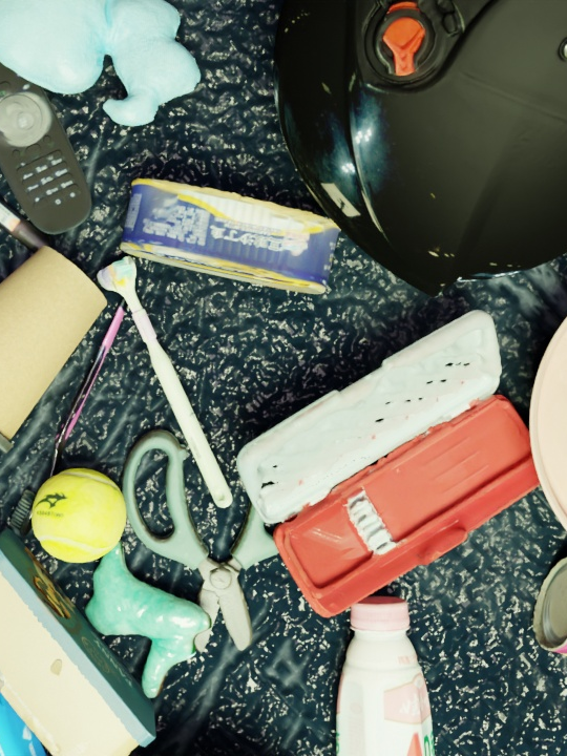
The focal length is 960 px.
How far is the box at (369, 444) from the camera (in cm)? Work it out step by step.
Edge pixels: (272, 539), (510, 402)
Real size ≈ 19.0 cm
Apparent size = √((510 − 272)² + (539 − 402)²) = 275 px
Distance = focal length × real size / apparent size = 960 × 19.0 / 275 = 66.3 cm
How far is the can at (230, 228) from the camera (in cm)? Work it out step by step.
Edge pixels: (126, 213), (331, 259)
Real size ≈ 14.6 cm
Apparent size = √((331 − 126)² + (259 − 213)²) = 210 px
Distance = focal length × real size / apparent size = 960 × 14.6 / 210 = 66.7 cm
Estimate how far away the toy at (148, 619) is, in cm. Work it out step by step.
Edge pixels: (95, 569), (191, 657)
Real size ≈ 9.2 cm
Apparent size = √((191 − 95)² + (657 − 569)²) = 130 px
Distance = focal length × real size / apparent size = 960 × 9.2 / 130 = 67.9 cm
